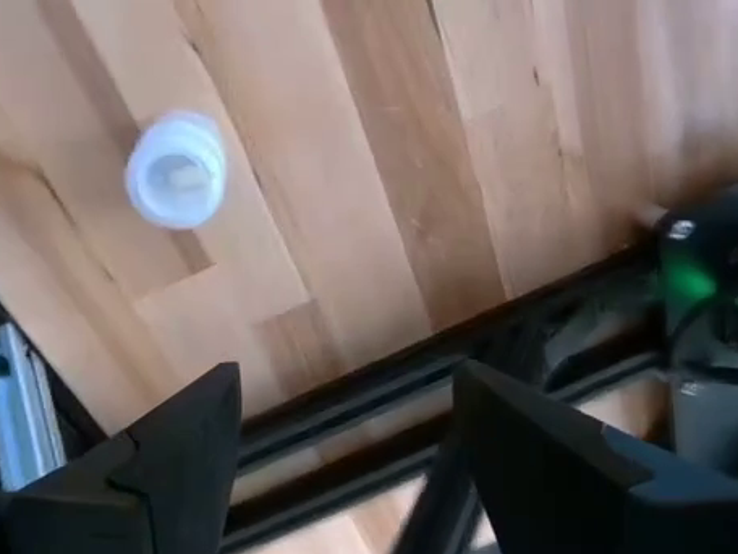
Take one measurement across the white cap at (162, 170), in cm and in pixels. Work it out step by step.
Actual size ≈ 3.3 cm
Endpoints: (127, 170), (225, 170)
Apparent size = 225 − 127 = 98 px
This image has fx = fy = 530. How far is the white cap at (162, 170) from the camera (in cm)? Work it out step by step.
Depth = focal length × actual size ÷ apparent size = 530 × 3.3 ÷ 98 = 17.8 cm
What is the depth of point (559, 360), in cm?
29.6
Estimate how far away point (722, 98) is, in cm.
26.6
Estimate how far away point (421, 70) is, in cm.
23.3
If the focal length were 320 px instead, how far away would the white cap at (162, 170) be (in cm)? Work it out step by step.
Depth = focal length × actual size ÷ apparent size = 320 × 3.3 ÷ 98 = 10.8 cm
